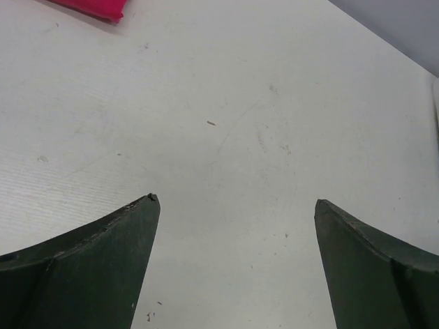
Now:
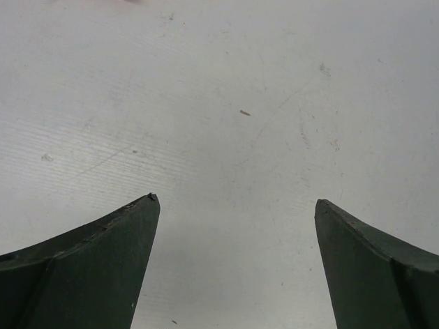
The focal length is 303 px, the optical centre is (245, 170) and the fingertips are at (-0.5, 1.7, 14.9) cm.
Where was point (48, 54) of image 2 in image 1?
[42, 74]
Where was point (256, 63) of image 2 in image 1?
[218, 84]
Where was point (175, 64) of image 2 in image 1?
[151, 83]
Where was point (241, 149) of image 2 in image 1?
[210, 152]
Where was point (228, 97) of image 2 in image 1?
[196, 110]
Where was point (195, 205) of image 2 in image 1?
[173, 200]
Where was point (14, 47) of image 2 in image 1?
[12, 67]
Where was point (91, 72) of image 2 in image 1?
[80, 89]
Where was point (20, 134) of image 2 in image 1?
[18, 140]
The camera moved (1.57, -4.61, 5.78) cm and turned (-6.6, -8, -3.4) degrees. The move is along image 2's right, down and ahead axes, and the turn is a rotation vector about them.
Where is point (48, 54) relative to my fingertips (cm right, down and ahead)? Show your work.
Same point in image 1: (42, 74)
Lens distortion: small
With the camera's turn undone = (42, 74) rotated by (6.6, 8, 3.4) degrees = (98, 33)
Disparity in x = 98 - 48 = 50 px
Pixels from centre = 98 - 245 = -147 px
Depth = (focal length × move right - pixels from centre × move ahead) / disparity = (303 × 1.57 - (-147) × 5.78) / 50 = (475.71 - (-849.66)) / 50 = 1325.37 / 50 = 26.5 cm
Right of the camera ≈ -17.4 cm
Down from the camera ≈ -10.3 cm
From the fingertips = (right, down, depth) - fingertips = (-17.4, -10.3, 26.5) - (-0.5, 1.7, 14.9) = (-16.9, -12.0, 11.6) cm
If I closed now, would that point be between the fingertips? no
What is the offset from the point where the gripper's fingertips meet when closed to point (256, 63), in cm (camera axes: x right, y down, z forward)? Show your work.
Same point in image 1: (218, 84)
Lens distortion: small, but the point shifts too little to triangulate reliably
Depth ≈ 34.8 cm
Right of the camera = (x - centre x) × depth / focal length = (256 - 245) × 34.8 / 303 = 1.3 cm
Down from the camera = (y - centre y) × depth / focal length = (63 - 170) × 34.8 / 303 = -12.3 cm
From the fingertips = (right, down, depth) - fingertips = (1.3, -12.3, 34.8) - (-0.5, 1.7, 14.9) = (1.8, -14.0, 19.9) cm
If I closed now, would that point be between the fingertips? no
